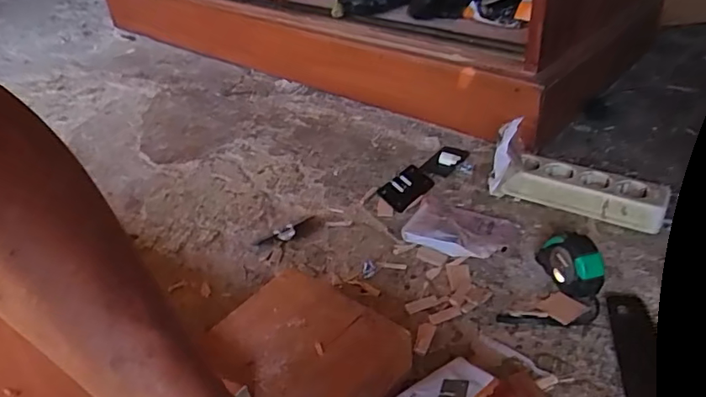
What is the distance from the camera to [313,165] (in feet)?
2.769

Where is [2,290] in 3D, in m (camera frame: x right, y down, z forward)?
(-0.151, 0.040, 0.233)

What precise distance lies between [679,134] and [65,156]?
2.844 ft

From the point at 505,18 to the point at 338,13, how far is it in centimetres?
30.5

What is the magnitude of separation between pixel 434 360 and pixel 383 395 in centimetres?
8.2

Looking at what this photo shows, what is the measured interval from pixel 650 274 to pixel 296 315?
1.309 feet

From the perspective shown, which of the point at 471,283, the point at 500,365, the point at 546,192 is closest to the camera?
the point at 500,365

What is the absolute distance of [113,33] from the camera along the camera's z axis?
1496 mm

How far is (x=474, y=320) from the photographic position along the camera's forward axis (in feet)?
1.875

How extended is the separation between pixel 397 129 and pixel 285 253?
0.346 m

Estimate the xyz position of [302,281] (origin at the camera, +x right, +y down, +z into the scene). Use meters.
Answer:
(-0.051, 0.084, 0.548)

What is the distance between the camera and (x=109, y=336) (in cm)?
23.1

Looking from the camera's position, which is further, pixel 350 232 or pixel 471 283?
pixel 350 232

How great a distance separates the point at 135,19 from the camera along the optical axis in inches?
55.49

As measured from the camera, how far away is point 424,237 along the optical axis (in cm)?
65.5

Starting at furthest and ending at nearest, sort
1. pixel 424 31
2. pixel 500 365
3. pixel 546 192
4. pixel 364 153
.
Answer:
1. pixel 424 31
2. pixel 364 153
3. pixel 546 192
4. pixel 500 365

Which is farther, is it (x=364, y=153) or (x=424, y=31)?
(x=424, y=31)

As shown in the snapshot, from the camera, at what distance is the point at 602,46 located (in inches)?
34.16

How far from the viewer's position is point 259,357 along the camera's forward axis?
475 millimetres

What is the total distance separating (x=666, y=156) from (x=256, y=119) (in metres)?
0.668

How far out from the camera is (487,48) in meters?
0.844

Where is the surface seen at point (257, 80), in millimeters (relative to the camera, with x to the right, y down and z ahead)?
(-205, -254, 1162)
